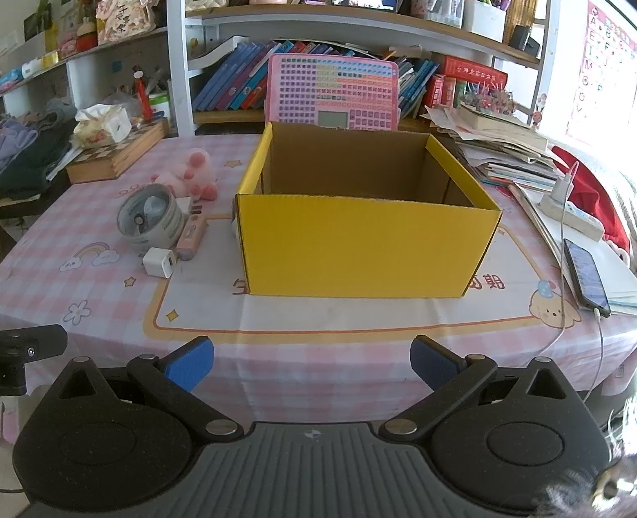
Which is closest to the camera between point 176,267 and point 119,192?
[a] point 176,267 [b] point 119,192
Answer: a
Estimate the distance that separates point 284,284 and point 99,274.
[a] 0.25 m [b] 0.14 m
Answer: a
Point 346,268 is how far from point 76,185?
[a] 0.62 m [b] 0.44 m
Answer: a
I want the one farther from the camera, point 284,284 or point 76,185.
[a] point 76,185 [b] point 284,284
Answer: a
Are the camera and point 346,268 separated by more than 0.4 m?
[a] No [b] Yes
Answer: a
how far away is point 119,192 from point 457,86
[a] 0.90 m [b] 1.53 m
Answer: a
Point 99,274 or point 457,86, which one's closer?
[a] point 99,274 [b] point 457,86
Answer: a
